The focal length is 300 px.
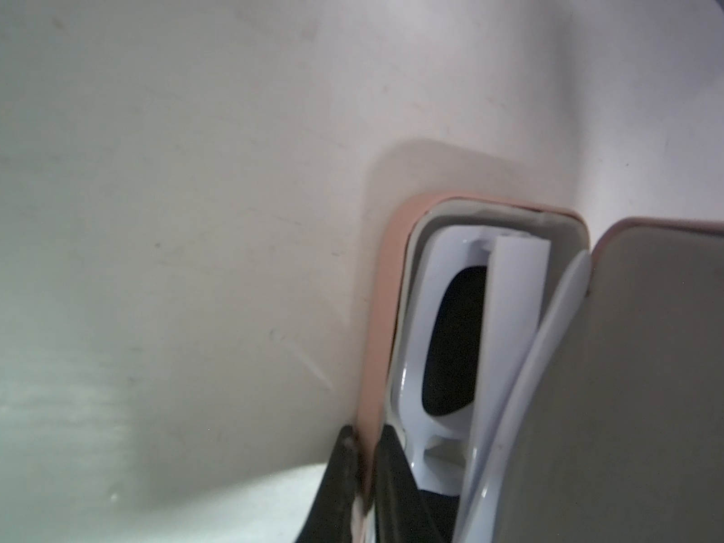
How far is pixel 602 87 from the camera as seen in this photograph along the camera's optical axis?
100mm

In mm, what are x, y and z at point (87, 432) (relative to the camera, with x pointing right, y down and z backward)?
(-60, 33, -68)

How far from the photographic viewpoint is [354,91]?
0.231 feet

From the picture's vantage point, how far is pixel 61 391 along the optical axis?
0.06 m

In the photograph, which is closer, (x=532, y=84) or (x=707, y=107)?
(x=532, y=84)

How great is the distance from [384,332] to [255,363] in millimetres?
35

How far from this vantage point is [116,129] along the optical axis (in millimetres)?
57

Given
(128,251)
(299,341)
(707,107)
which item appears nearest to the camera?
(128,251)

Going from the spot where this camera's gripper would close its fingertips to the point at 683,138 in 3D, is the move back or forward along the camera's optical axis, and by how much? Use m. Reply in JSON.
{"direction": "forward", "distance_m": 0.029}

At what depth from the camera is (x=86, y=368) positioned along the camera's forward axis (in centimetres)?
6.5

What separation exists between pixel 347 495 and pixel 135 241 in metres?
0.07

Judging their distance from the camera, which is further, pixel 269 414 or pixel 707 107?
pixel 707 107

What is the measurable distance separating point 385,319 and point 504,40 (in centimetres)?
7.9

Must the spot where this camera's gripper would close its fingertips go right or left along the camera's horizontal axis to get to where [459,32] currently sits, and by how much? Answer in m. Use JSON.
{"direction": "right", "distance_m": 0.022}

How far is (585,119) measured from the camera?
100mm

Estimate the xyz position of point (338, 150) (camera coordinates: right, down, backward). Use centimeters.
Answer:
(-0.5, -2.7, -7.2)

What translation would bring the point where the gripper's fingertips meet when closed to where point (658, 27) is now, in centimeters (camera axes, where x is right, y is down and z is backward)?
(10.2, -13.0, -0.8)

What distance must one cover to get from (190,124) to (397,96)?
0.05 meters

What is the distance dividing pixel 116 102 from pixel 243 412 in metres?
0.07

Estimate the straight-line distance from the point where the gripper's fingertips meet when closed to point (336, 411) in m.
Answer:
0.01

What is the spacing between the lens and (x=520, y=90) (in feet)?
0.28

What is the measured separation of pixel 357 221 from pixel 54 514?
93 mm

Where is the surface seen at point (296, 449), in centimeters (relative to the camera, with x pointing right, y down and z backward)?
(-1.9, 4.9, -9.0)

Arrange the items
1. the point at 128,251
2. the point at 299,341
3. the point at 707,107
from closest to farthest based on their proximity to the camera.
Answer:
the point at 128,251, the point at 299,341, the point at 707,107

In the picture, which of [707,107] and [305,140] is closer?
[305,140]

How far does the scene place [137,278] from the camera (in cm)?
6.4

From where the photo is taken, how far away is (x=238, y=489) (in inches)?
3.41
